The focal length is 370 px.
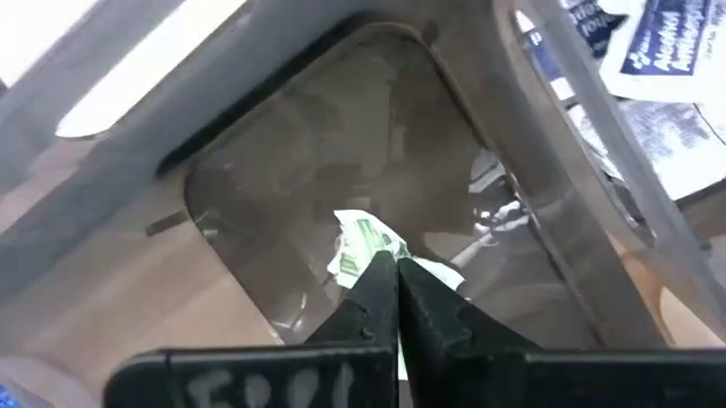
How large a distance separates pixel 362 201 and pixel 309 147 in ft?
0.098

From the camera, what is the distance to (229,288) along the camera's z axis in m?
0.168

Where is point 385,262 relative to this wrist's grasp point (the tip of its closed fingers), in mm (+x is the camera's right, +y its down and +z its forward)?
(-5, -4, -7)

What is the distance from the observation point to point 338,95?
13.8 cm

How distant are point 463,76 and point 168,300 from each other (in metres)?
0.164

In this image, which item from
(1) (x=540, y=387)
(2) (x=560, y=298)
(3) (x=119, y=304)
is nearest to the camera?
(1) (x=540, y=387)

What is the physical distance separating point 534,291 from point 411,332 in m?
0.087

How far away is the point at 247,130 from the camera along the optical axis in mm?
147

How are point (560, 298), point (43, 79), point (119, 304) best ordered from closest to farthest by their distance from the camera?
point (43, 79), point (560, 298), point (119, 304)

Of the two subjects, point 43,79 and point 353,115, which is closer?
point 43,79

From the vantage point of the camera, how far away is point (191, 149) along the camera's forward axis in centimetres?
14.7

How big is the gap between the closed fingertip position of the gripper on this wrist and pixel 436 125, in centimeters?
5.9

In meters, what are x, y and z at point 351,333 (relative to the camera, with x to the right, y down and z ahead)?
(-0.003, 0.021, 0.062)

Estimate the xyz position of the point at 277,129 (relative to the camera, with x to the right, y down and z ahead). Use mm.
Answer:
(-35, -31, 145)

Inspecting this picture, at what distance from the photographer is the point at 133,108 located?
90 millimetres

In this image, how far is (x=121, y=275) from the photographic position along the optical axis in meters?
0.175

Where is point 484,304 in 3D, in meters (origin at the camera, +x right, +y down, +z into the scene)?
(0.049, 0.040, 0.152)

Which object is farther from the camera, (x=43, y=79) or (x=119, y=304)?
(x=119, y=304)

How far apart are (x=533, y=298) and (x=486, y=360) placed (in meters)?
0.116

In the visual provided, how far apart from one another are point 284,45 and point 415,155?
60 mm

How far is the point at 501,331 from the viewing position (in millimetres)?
64

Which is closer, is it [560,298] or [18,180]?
[18,180]

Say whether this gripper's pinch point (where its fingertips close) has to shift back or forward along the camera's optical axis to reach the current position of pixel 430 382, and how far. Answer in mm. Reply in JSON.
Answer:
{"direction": "back", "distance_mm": 39}

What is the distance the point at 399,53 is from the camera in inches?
5.18

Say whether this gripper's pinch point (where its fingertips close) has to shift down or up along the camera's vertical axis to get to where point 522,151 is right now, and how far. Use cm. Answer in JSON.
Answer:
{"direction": "up", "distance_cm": 4.0}

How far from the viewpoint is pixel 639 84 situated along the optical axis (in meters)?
0.106

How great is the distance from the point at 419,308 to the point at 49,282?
202mm
